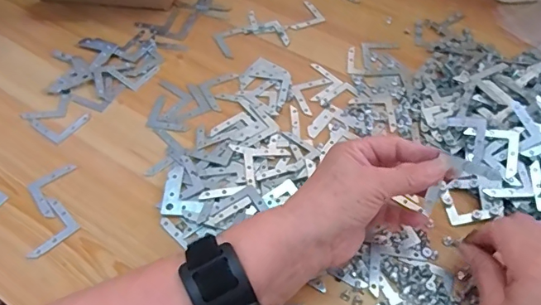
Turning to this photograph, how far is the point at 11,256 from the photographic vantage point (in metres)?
0.362

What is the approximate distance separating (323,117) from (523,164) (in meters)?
0.177

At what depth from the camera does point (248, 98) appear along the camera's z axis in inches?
18.33

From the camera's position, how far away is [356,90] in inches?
18.67

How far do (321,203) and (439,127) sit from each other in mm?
192

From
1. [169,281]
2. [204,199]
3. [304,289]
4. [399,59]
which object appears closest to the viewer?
[169,281]

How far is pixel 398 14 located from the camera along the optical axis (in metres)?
0.553

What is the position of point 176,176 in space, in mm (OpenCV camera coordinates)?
(-81, 21, 402)

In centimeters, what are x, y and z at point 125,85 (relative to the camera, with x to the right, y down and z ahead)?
(-15.2, -7.0, 48.5)

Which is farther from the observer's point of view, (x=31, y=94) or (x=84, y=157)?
(x=31, y=94)

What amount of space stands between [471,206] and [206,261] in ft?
0.760

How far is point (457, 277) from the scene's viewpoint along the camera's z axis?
1.157 feet

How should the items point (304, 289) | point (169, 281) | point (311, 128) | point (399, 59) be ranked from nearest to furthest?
point (169, 281)
point (304, 289)
point (311, 128)
point (399, 59)

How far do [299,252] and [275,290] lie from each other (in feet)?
0.098

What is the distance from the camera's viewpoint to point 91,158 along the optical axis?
0.423 metres

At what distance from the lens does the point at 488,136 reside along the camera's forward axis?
396 mm

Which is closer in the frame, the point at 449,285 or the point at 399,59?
the point at 449,285

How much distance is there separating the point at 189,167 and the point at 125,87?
5.33 inches

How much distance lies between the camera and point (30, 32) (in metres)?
0.568

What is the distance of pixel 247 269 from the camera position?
11.12 inches

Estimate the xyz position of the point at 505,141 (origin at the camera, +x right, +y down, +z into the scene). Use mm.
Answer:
(200, -9, 393)

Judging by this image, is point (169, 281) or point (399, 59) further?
point (399, 59)

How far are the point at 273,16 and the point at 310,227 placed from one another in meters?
0.332
